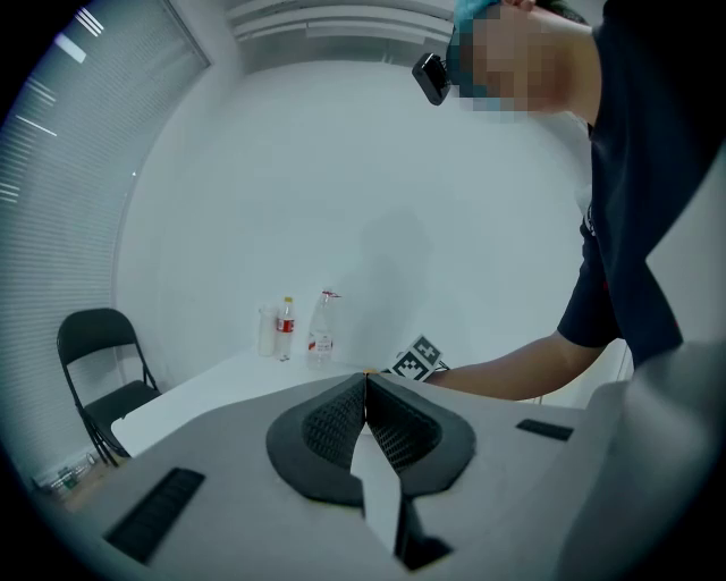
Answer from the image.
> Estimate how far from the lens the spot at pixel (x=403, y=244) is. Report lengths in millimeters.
659 mm
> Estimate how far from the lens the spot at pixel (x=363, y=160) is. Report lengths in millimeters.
661 mm
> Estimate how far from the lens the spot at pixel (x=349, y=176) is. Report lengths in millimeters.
658 mm
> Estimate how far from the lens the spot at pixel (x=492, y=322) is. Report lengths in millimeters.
667 mm
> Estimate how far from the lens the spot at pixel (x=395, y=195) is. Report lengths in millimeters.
661 mm
